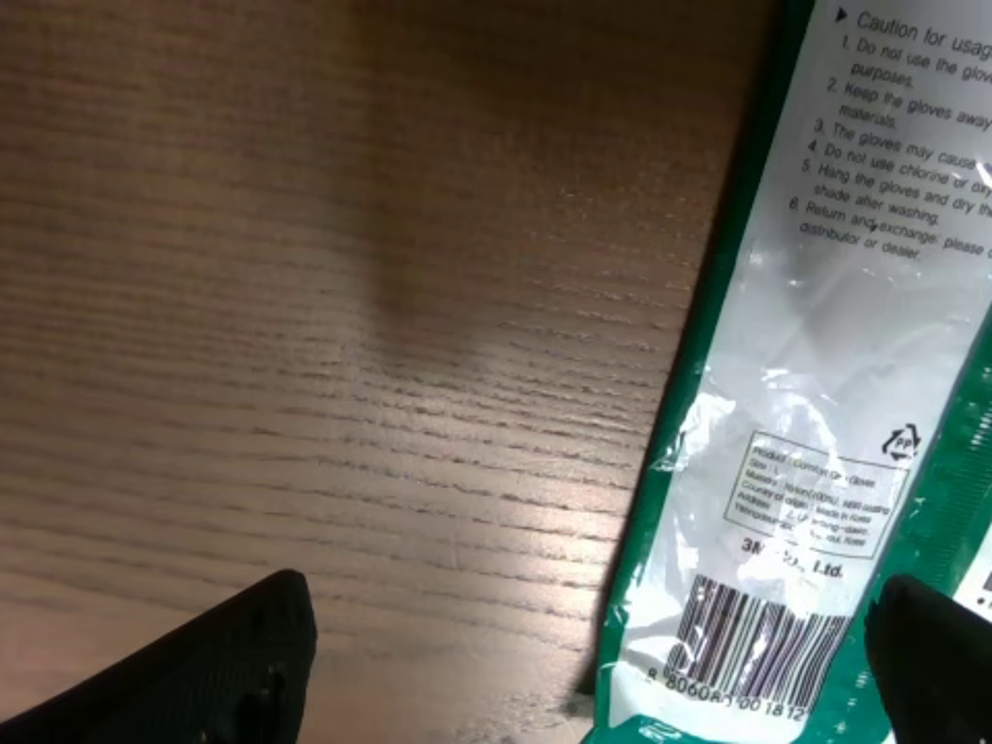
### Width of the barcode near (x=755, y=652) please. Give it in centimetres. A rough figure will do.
Something like 3 cm.

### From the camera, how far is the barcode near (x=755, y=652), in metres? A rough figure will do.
0.15 m from the camera.

